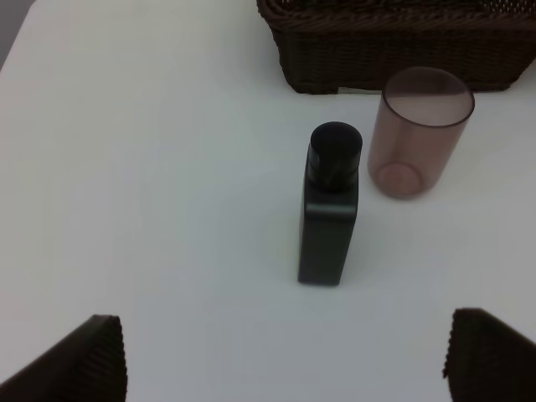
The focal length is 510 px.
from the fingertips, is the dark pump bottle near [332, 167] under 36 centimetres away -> yep
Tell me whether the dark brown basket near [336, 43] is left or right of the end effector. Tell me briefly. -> Right, as far as I can tell.
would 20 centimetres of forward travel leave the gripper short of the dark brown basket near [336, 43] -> yep
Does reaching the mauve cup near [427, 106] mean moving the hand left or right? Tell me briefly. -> My answer: right.
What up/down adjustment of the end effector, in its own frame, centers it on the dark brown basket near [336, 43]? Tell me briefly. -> The dark brown basket near [336, 43] is 2.9 centimetres up.
